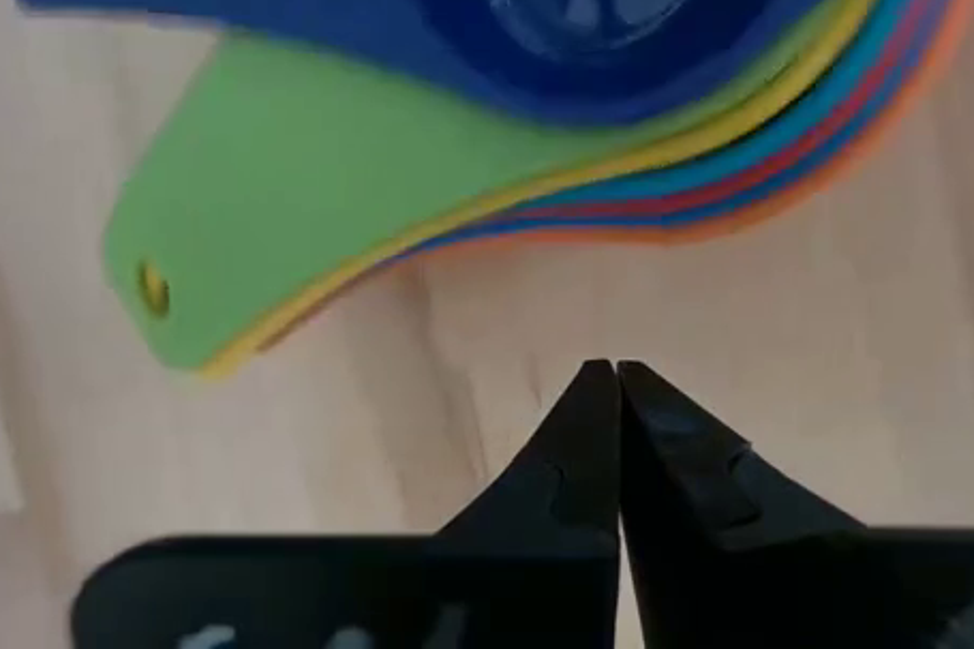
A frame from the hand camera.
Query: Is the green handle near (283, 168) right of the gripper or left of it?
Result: Left, no doubt.
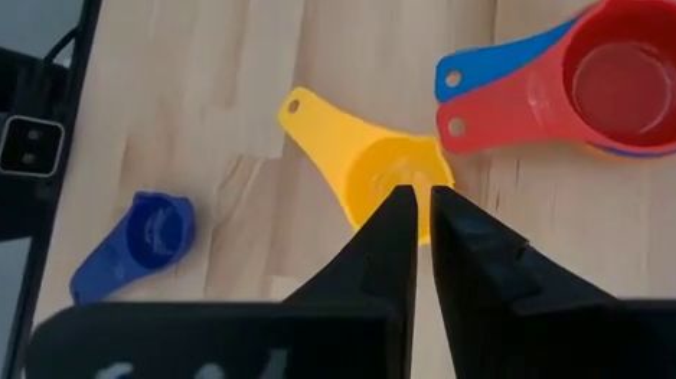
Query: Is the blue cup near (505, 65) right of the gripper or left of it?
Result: Right, no doubt.
